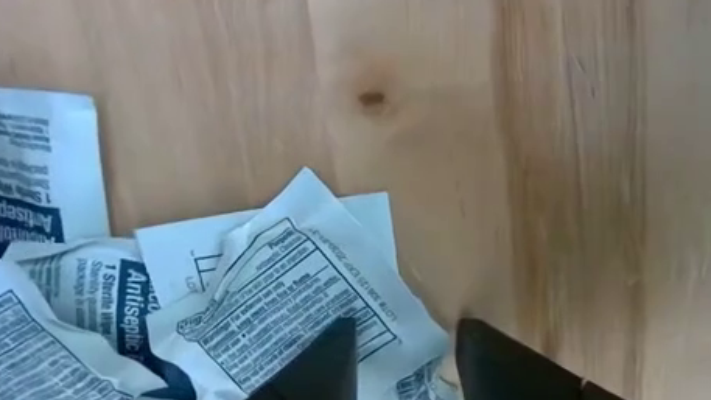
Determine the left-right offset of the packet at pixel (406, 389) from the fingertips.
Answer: Left 3 millimetres.
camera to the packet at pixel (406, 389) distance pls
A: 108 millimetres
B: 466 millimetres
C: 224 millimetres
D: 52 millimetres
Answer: A
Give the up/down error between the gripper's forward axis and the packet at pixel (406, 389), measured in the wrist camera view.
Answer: Down 9 millimetres.
